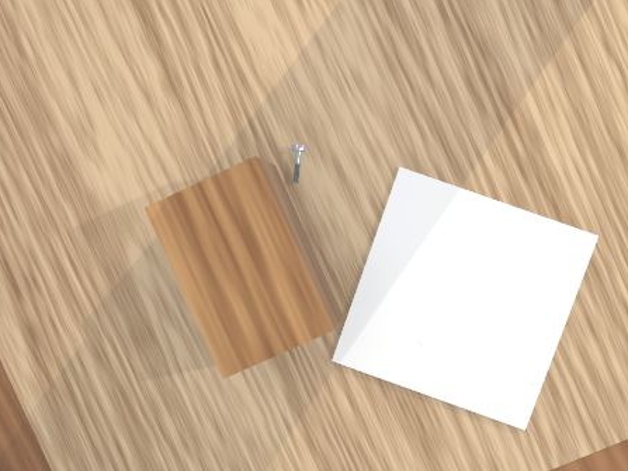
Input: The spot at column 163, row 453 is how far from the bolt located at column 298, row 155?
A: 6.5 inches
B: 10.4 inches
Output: A
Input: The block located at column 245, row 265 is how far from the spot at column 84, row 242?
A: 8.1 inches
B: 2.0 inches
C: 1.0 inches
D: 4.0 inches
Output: D
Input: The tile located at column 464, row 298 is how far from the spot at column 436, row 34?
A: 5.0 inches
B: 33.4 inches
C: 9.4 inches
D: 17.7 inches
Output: A
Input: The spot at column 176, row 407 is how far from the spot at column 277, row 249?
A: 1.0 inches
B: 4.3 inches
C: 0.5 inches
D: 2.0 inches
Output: B
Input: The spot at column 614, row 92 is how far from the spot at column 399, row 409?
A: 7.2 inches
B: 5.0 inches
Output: A
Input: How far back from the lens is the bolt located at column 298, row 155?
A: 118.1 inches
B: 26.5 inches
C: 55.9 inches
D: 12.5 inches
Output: D
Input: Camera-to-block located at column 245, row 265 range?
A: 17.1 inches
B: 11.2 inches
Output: B
